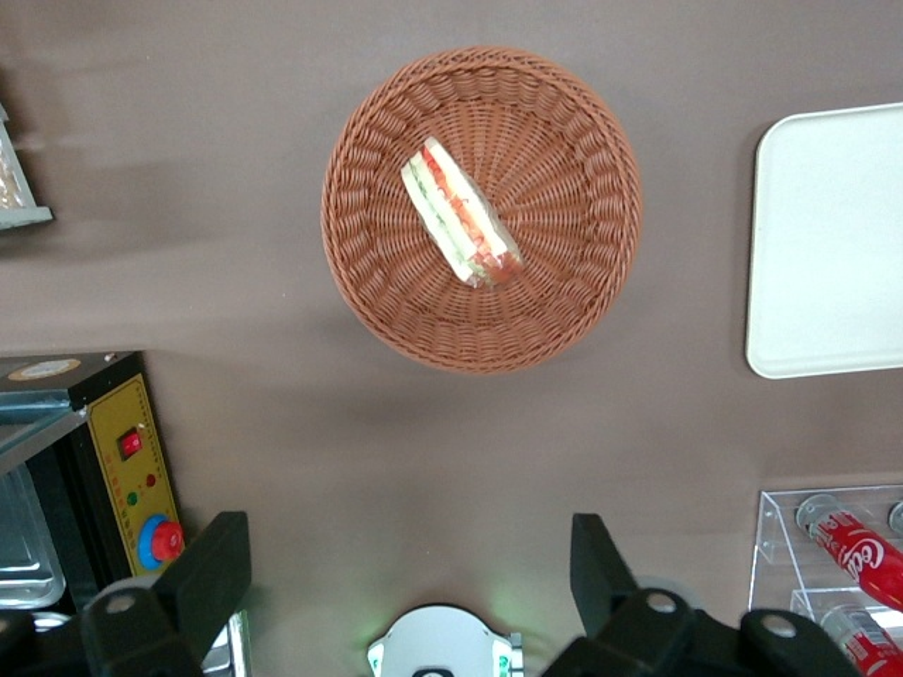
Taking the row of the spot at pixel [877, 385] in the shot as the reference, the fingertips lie below it.
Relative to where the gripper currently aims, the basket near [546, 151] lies 101 mm to the right and 175 mm up.
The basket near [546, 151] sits 519 mm from the camera.
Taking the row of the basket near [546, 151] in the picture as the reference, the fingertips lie below it.
